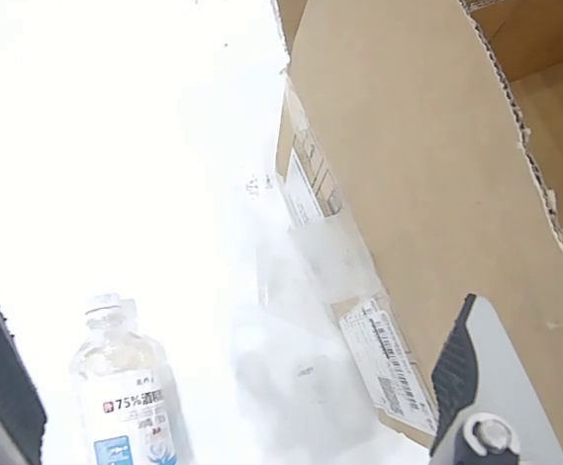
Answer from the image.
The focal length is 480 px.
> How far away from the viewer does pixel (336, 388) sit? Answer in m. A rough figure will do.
I'd estimate 0.39 m.
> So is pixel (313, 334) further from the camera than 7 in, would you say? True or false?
true
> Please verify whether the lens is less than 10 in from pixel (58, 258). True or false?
false
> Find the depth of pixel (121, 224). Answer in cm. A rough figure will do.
The depth is 41 cm.
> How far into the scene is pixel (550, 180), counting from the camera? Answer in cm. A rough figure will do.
Maybe 45 cm.
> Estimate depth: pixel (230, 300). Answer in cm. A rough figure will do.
Pixel (230, 300) sits about 41 cm away.
